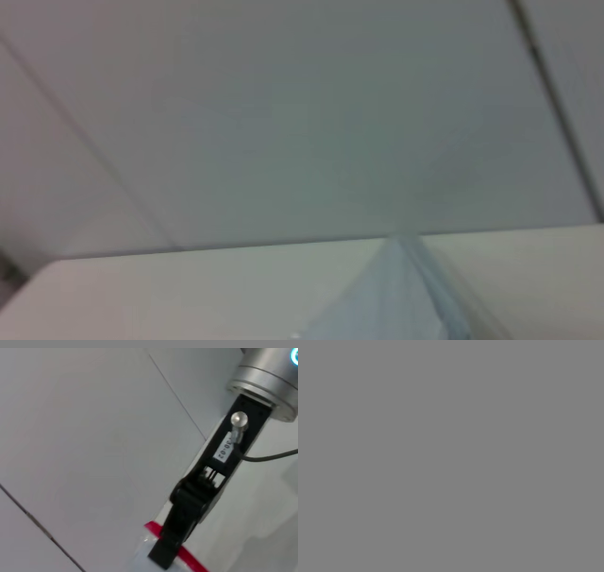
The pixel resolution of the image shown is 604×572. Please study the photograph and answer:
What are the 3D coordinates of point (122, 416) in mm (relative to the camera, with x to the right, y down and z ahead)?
(-38, -74, 464)

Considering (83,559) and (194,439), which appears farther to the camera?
(194,439)

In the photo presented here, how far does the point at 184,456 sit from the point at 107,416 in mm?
173

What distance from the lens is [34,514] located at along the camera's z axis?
0.359m

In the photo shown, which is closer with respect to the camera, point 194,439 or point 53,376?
point 53,376

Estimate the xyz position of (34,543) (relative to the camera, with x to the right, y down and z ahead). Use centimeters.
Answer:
(-13.8, 10.1, 35.5)

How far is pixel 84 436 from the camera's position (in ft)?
1.371

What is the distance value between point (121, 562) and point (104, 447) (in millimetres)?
176

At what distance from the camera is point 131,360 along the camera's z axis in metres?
0.491

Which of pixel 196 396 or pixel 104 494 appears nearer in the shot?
pixel 104 494

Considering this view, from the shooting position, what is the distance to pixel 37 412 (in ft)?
1.249

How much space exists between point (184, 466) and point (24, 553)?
30.7cm

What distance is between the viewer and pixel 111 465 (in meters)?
0.439

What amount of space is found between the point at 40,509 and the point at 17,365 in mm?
190

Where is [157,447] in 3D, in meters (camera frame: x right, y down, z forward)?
(0.020, -0.025, 0.501)

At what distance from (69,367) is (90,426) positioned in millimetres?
89

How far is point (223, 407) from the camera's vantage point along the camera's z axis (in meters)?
0.632

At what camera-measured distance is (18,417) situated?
364 mm

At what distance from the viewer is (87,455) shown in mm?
417

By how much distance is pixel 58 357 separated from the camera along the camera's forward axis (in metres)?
0.410

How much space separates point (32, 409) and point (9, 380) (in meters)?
0.044
